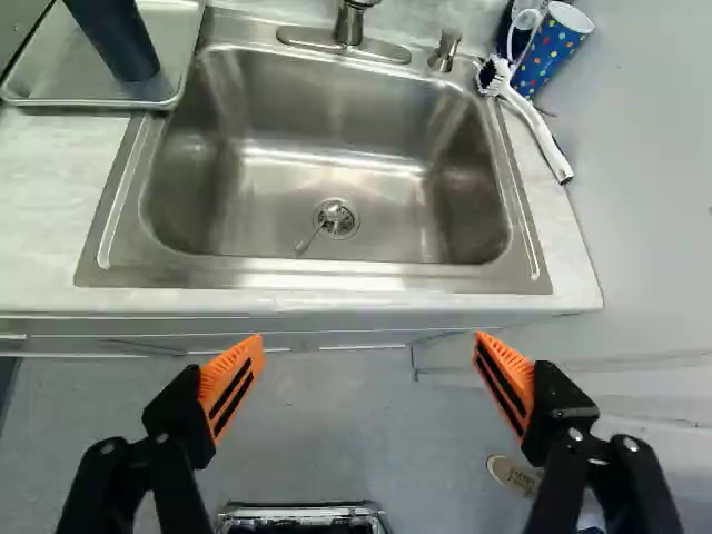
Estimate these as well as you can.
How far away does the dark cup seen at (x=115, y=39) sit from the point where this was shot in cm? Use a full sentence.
In this image, the depth of the dark cup seen at (x=115, y=39) is roughly 33.2 cm.
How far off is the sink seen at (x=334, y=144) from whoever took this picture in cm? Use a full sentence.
Judging by eye, the sink seen at (x=334, y=144) is 63.9 cm from the camera.
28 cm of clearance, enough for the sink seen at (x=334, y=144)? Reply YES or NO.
NO
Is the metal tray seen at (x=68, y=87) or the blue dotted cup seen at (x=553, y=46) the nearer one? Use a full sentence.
In the comparison between the metal tray seen at (x=68, y=87) and the blue dotted cup seen at (x=553, y=46), the closer to the camera is the metal tray.
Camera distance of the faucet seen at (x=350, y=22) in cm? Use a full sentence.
Looking through the camera, the faucet seen at (x=350, y=22) is about 45.2 cm away.
